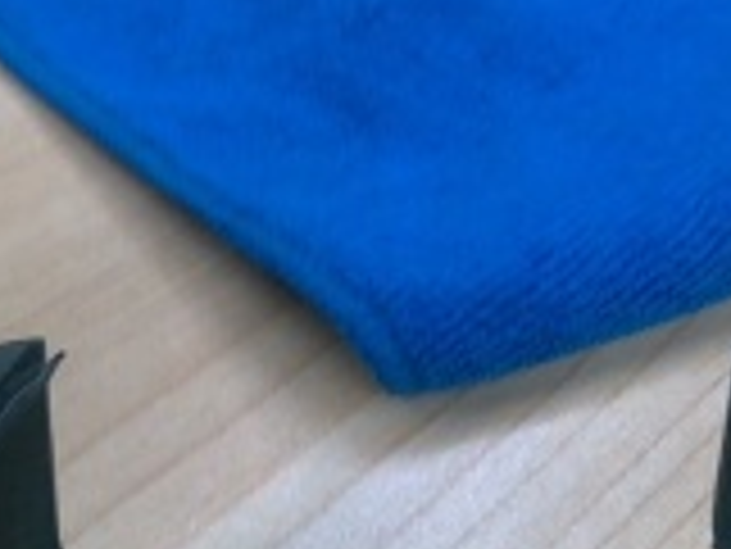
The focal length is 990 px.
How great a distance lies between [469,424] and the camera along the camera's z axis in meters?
0.15

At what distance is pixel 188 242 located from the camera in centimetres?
16.8

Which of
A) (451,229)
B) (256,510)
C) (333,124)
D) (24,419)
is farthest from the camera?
(333,124)

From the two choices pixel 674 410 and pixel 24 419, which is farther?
pixel 674 410

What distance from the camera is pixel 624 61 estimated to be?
0.634 feet

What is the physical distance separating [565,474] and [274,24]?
0.10 metres

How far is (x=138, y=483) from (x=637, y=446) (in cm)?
7.5

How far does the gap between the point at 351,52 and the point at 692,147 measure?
65mm

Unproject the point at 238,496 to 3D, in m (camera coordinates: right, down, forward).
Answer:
(-0.019, 0.032, 0.140)

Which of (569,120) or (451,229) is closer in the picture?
(451,229)

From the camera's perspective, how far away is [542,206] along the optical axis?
16.4 centimetres

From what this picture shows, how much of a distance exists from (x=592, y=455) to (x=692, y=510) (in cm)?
1.6

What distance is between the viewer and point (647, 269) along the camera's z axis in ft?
0.52

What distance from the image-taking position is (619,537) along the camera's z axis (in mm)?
141

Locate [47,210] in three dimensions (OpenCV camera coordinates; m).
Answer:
(-0.056, -0.011, 0.169)

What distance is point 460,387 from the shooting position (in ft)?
0.51

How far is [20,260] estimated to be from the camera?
16.3cm
